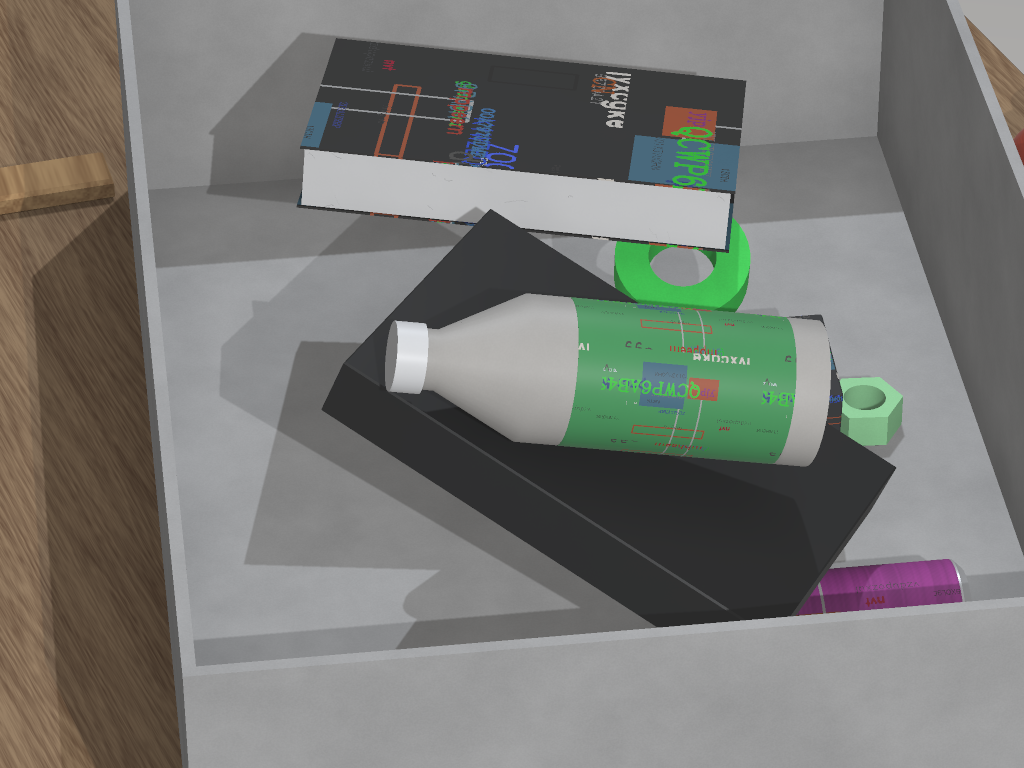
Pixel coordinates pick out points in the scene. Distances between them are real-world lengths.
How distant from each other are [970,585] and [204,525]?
35.7 centimetres

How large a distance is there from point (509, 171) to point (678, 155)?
8.3 cm

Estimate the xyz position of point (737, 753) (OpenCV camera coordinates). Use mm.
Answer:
(90, 148, 1761)

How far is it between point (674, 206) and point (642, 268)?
0.05 metres

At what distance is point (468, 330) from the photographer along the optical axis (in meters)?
1.84

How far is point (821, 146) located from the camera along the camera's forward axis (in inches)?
90.83

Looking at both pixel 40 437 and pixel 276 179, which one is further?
pixel 276 179

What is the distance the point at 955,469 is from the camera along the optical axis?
2.08 meters

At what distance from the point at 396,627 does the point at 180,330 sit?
0.847ft

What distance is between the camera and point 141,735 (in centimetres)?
193.4

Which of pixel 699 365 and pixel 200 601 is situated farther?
pixel 200 601

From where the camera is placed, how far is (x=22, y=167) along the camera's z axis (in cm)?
228.0

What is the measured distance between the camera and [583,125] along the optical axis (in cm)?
206.0

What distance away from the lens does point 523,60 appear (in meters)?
2.13

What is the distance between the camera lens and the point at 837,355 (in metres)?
2.16

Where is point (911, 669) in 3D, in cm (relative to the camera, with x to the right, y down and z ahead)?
(15.9, 11.4, 174.6)

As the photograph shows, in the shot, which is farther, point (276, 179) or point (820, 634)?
point (276, 179)
